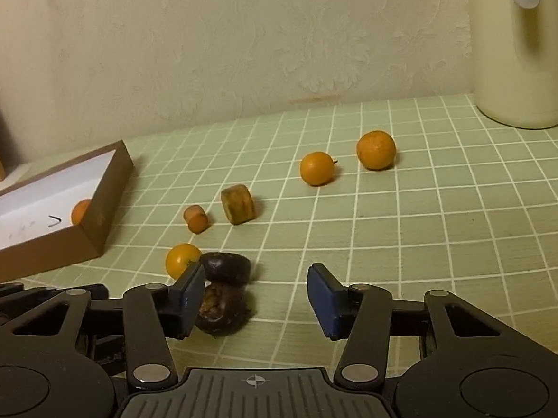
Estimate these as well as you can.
1. is the small orange located at (318, 167) more than 2.1 centimeters across
Write 1 for yes and 0 for no.
1
2. From the camera's view, to reach the dark fruit located at (228, 268), which way must the brown cardboard box located at (46, 246) travel horizontally?
right
3. As the image shows it, is the cream thermos jug left or right of the small orange located at (318, 167)?
right
4. With respect to the picture, does the cream thermos jug head down or up to reach the dark fruit located at (228, 268)?
down
5. is the dark fruit located at (228, 268) down or up from the small orange located at (318, 167) in the frame
down
6. To get to the cream thermos jug, does the brown cardboard box located at (46, 246) need to travel up or down in the frame?
up
